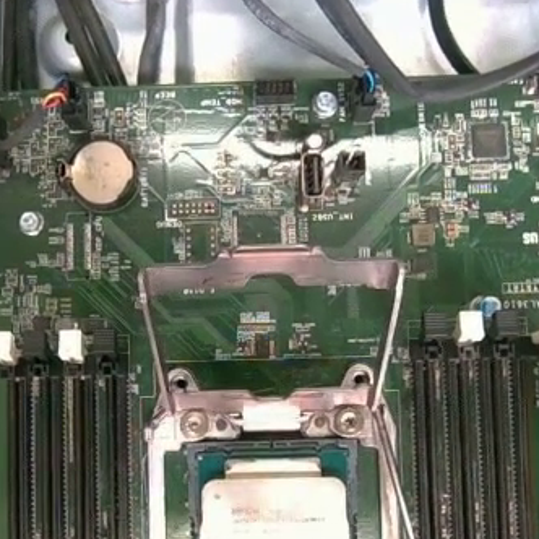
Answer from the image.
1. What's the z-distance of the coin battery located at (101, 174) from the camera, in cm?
Depth: 19.9 cm.
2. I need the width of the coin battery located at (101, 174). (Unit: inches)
That'd be about 0.8 in.
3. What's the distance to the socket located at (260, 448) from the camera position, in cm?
Maybe 19.4 cm.
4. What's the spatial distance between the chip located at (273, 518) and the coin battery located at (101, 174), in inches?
About 4.6 in.
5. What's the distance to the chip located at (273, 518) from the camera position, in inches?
Somewhere near 7.4 in.
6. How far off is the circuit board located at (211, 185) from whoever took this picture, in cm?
The depth is 20.5 cm.
